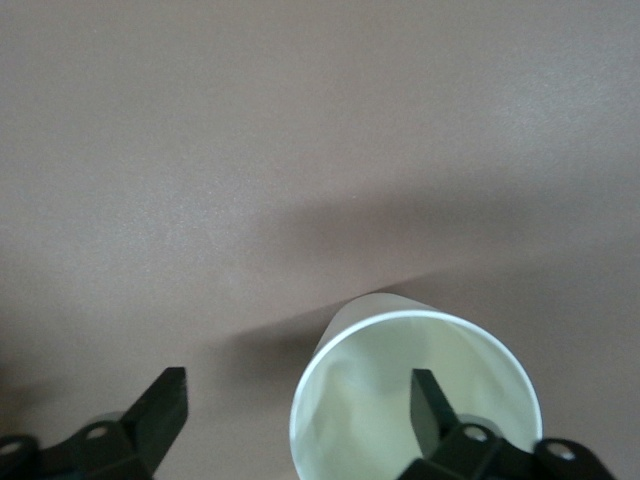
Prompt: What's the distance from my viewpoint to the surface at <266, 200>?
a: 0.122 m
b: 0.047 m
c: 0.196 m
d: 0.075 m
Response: c: 0.196 m

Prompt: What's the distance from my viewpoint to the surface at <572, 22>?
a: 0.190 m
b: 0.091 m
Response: a: 0.190 m

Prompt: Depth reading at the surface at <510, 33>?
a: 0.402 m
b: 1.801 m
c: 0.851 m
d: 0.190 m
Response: d: 0.190 m

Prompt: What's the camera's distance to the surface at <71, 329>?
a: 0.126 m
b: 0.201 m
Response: b: 0.201 m

